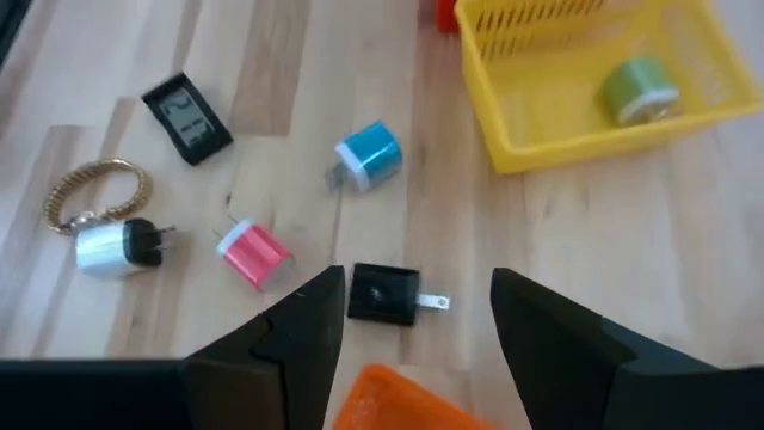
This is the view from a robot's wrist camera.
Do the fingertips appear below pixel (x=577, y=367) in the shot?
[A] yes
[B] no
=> [B]
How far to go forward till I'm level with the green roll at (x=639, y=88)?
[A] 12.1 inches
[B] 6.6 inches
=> [B]
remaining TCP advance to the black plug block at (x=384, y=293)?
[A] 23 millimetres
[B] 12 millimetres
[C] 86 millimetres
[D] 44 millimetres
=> [C]
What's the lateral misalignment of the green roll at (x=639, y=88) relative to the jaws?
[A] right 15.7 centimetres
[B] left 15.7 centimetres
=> [A]
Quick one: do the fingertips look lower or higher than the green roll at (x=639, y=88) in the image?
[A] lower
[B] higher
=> [A]
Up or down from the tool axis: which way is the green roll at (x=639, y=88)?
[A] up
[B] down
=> [A]
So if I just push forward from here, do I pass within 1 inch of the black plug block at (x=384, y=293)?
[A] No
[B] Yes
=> [A]
